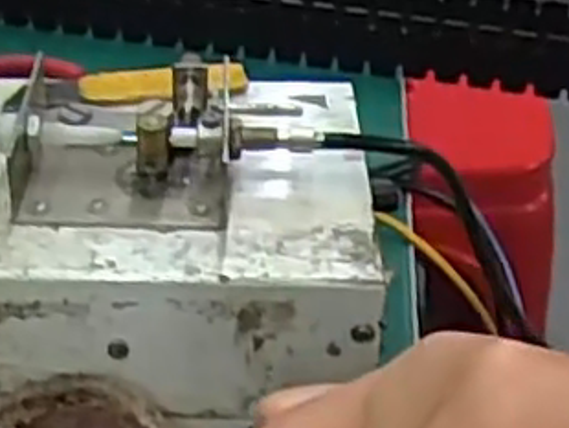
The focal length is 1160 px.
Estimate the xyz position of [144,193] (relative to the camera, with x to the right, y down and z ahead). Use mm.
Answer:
(-42, -6, 350)

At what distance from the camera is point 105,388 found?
1.092ft

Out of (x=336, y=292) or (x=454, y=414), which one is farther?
(x=336, y=292)

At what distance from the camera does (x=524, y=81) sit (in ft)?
1.776

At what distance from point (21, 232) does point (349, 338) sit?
0.099 meters

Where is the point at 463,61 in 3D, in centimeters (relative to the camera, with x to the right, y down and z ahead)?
(8.2, -7.0, 54.0)

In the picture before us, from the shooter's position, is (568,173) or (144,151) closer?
(144,151)

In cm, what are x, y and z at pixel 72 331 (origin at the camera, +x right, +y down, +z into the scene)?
(-6.1, 3.3, 33.2)

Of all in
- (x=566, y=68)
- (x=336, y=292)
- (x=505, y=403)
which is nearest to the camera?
(x=505, y=403)

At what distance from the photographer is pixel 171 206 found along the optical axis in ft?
1.135

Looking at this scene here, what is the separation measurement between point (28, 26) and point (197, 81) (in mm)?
218

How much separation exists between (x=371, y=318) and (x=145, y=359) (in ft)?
0.215

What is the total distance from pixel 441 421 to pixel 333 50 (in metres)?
0.345

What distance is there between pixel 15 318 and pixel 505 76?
0.958 ft

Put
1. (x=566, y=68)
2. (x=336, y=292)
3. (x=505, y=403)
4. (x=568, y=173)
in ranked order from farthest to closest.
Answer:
(x=568, y=173), (x=566, y=68), (x=336, y=292), (x=505, y=403)

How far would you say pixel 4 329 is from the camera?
1.087ft

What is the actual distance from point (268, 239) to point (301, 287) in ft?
0.064

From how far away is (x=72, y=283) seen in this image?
1.060ft

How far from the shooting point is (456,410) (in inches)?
8.67

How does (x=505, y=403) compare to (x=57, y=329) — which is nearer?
(x=505, y=403)

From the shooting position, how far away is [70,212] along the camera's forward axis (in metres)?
0.342

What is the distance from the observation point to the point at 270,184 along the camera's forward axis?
364 mm

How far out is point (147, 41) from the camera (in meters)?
0.560
